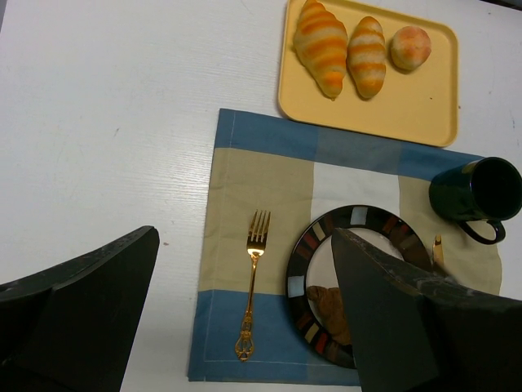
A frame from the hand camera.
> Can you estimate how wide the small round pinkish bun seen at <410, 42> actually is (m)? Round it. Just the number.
0.06
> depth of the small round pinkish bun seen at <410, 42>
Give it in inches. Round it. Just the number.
20
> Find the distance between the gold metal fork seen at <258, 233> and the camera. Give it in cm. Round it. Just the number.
45
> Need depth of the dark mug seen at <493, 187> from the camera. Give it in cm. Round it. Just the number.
47
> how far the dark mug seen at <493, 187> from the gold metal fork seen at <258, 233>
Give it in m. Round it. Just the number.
0.35
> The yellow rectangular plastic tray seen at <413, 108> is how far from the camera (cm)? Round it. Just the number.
53
